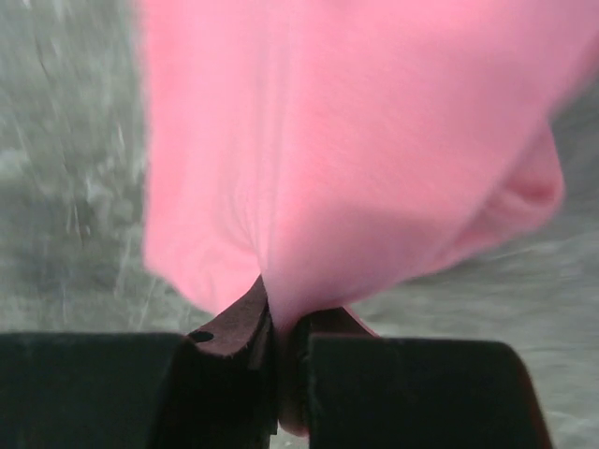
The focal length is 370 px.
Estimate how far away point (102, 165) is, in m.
0.253
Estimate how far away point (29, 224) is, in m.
0.297
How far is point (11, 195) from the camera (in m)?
0.289
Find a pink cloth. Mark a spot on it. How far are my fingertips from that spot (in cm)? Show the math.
Where the fingertips would meet: pixel (293, 268), depth ≈ 14.9 cm
Pink cloth: pixel (346, 147), depth ≈ 17.8 cm
Forward = object depth - fingertip depth = 17.8 - 14.9 = 2.9 cm
Right of the fingertips ≈ 2.5 cm
Down from the fingertips ≈ -5.5 cm
Straight-line distance = √(forward² + right² + down²) = √(2.9² + 2.5² + (-5.5)²) = 6.7 cm
